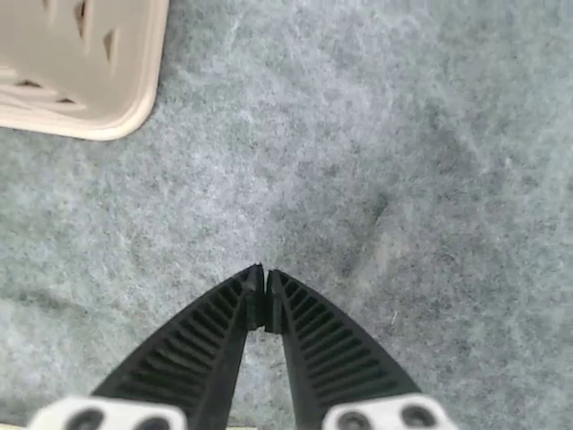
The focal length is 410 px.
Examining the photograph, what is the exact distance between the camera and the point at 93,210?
0.174 m

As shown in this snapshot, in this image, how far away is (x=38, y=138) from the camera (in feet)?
0.572

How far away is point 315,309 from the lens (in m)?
0.110

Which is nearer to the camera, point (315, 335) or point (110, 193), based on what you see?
point (315, 335)

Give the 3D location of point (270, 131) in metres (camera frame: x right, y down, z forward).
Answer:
(-0.005, -0.034, 0.171)

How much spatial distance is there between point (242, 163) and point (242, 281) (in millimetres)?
65

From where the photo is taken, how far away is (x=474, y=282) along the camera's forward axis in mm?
168

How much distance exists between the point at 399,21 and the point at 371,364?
14.0cm

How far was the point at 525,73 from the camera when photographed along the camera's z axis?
0.169 metres

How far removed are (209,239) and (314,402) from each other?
102 millimetres

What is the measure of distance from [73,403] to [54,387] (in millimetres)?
118

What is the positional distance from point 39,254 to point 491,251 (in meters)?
0.189

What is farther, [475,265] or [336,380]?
[475,265]

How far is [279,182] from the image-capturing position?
0.171 meters

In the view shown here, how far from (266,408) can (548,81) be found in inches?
7.11

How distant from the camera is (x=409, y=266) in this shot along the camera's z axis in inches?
6.65

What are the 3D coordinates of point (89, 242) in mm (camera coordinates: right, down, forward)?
(-82, 13, 173)

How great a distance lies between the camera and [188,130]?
0.567ft

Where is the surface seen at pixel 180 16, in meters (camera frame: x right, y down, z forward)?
(-0.043, -0.083, 0.173)

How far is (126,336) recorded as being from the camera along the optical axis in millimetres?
170
